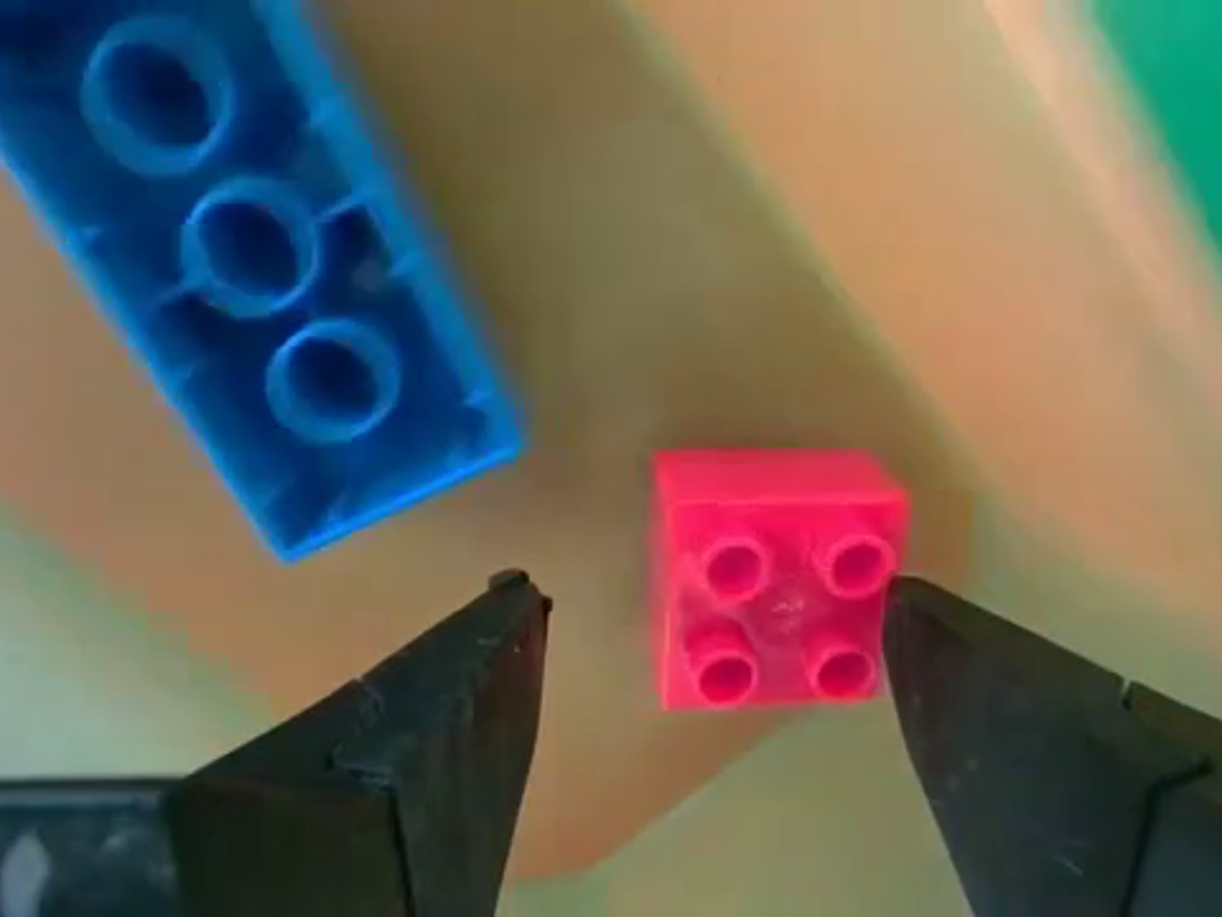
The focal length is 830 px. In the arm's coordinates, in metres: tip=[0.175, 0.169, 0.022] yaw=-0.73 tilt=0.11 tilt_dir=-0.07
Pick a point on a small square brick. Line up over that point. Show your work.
Small square brick: pixel (777, 576)
Where the gripper would land: (720, 609)
Gap right in the picture: about 0.007 m
Gap up in the picture: about 0.004 m
Picture right, in the arm's axes = (cos(yaw), sin(yaw)) = (cos(-0.73), sin(-0.73)) = (0.745, -0.667)
Picture up, in the arm's axes = (-sin(yaw), cos(yaw)) = (0.667, 0.745)
Move = gap right * picture right + gap up * picture up = 0.007 * (0.745, -0.667) + 0.004 * (0.667, 0.745) = (0.008, -0.002) m
Goal = tip + move = (0.175, 0.169) + (0.008, -0.002) = (0.183, 0.167) m
Length of the move = sqrt(0.008^2 + (-0.002)^2) = 0.008 m
Already lined up (within 0.02 m)? 0.008 < 0.02, so yes
